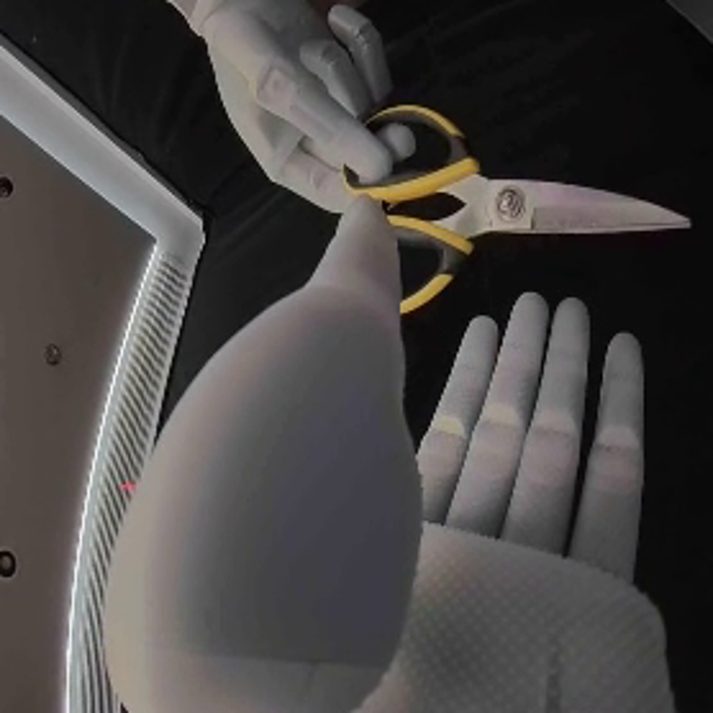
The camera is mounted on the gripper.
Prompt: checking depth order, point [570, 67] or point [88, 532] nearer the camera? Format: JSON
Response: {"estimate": "point [570, 67]"}

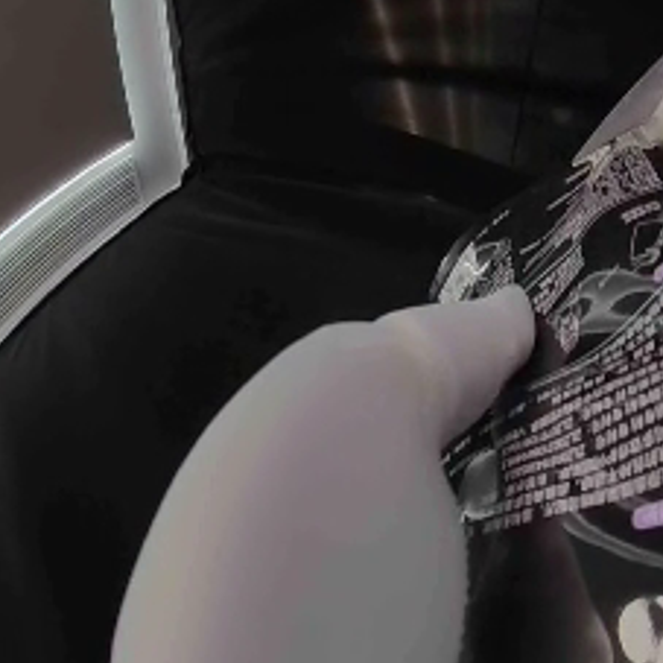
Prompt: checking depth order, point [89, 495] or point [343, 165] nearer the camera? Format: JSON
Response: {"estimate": "point [89, 495]"}

